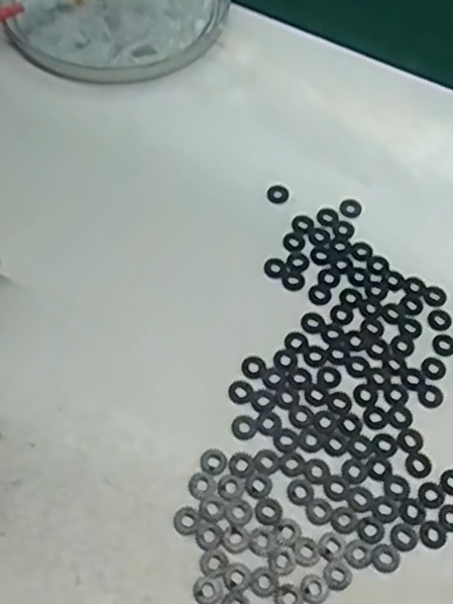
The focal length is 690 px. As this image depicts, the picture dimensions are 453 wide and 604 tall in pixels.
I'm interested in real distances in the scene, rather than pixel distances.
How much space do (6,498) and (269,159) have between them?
204 mm

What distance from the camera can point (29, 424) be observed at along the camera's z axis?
28.1cm

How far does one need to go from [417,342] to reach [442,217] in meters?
0.073

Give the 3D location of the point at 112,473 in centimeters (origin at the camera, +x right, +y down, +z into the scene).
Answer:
(-4.5, 6.8, 27.2)

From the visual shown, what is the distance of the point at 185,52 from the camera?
39.1cm

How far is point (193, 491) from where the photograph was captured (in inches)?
10.54

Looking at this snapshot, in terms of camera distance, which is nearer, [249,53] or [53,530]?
[53,530]

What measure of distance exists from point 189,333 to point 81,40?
19.3 centimetres

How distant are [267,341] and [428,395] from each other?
0.072 metres

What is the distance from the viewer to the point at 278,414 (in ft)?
0.938

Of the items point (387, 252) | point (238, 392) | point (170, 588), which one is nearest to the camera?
point (170, 588)

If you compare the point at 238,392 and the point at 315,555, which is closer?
the point at 315,555

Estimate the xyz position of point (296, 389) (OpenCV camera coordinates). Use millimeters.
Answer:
(30, 37, 292)

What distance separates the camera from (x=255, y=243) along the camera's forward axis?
1.082 ft

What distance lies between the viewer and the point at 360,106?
374 millimetres

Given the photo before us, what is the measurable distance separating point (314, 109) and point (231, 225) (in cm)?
8.7

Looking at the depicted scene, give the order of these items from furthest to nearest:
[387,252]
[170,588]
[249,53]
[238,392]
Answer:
[249,53], [387,252], [238,392], [170,588]

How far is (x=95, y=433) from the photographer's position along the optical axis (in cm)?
28.1

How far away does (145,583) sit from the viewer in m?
0.250

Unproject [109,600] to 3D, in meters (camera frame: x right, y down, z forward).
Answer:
(-0.042, 0.108, 0.246)

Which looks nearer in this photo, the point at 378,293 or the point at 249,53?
the point at 378,293

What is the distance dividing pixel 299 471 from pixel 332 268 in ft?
0.329

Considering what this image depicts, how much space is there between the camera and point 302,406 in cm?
28.7
